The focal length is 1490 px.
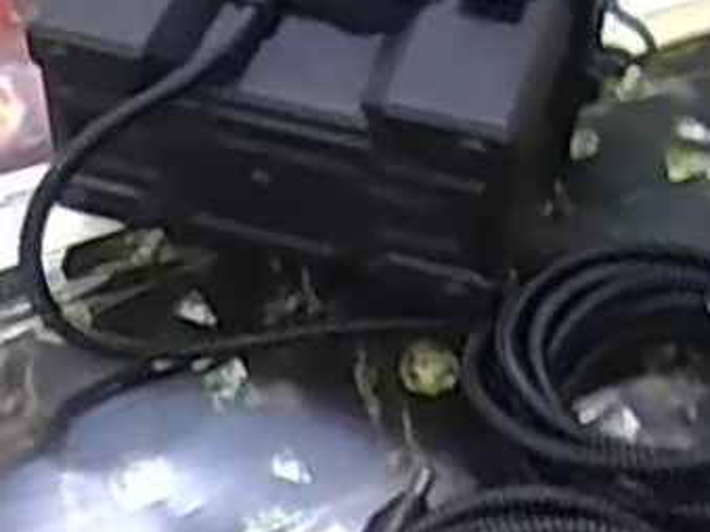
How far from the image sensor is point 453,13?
0.468 meters

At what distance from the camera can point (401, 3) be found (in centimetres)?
47.5

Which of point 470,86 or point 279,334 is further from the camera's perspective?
point 279,334

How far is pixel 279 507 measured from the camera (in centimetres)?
45.9

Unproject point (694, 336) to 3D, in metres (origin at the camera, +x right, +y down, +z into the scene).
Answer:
(0.110, 0.023, 0.508)

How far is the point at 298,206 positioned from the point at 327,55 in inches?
1.95

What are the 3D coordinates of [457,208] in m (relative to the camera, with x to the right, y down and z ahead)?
(0.031, -0.018, 0.463)

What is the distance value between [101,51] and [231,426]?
4.98 inches

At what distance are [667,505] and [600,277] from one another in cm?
9.4

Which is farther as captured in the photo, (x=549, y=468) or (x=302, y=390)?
(x=302, y=390)

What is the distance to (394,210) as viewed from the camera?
0.468 meters

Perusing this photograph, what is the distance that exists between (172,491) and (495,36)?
17.1 centimetres

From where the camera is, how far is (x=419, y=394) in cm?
49.1

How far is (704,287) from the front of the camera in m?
0.490

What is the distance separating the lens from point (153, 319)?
50.4 centimetres

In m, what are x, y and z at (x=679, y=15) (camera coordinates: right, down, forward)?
(0.132, -0.103, 0.628)

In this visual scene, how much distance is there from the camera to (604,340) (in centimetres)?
49.2

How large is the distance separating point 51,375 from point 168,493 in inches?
2.36

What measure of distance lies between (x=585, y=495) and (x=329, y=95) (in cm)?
14.2

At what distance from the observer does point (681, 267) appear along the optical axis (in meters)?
0.493
